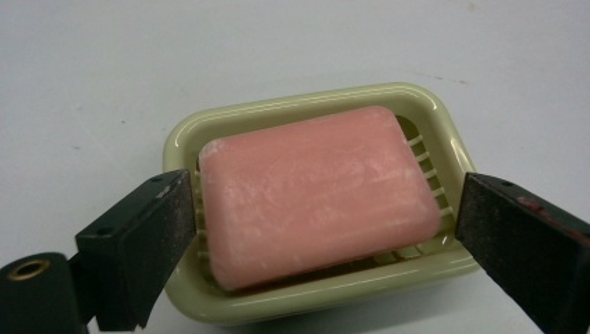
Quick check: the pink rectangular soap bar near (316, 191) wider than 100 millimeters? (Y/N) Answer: N
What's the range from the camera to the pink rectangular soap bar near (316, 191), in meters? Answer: 0.100 meters
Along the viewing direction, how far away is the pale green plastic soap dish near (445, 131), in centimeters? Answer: 12.5 centimeters
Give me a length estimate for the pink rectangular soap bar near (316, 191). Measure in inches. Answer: 3.0 inches
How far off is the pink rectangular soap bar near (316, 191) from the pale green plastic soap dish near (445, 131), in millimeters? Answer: 66 millimeters
